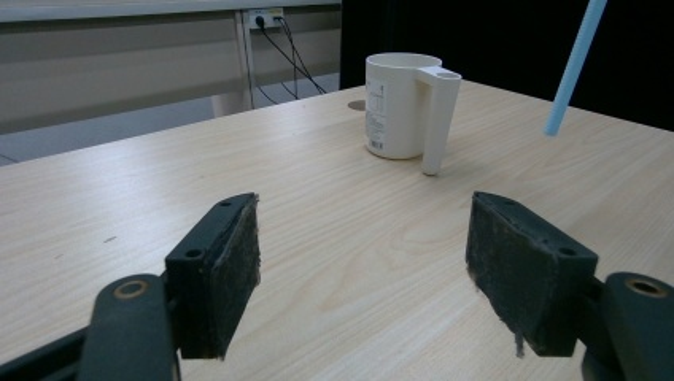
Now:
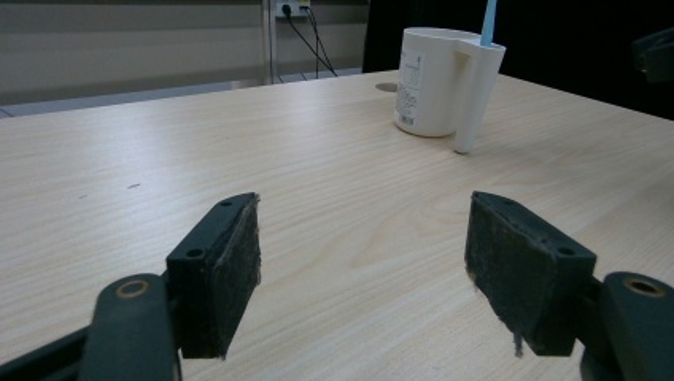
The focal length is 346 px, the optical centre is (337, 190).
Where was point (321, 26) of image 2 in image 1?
[296, 34]
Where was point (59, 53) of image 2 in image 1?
[31, 81]
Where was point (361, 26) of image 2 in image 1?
[336, 32]
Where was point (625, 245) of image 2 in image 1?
hidden
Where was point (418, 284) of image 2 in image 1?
[387, 324]
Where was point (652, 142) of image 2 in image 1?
[611, 146]
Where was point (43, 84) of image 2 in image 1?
[17, 114]
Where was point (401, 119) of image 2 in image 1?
[371, 144]
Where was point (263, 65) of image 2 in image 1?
[241, 78]
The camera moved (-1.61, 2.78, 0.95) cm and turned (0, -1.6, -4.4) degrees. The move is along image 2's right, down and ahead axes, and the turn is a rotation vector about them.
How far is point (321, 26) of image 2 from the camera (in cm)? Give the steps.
In image 1: (296, 34)
Lens distortion: small
Corrected for the turn = (296, 34) rotated by (0, 1.6, 4.4) degrees = (318, 32)
Shift in y = 32 - 26 = 6 px, too small to triangulate
Depth by eye: about 164.9 cm
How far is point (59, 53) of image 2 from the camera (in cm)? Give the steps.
In image 1: (31, 81)
Lens distortion: small
Corrected for the turn = (31, 81) rotated by (0, 1.6, 4.4) degrees = (57, 61)
Shift in y = 61 - 53 = 8 px, too small to triangulate
Depth by eye: about 122.7 cm
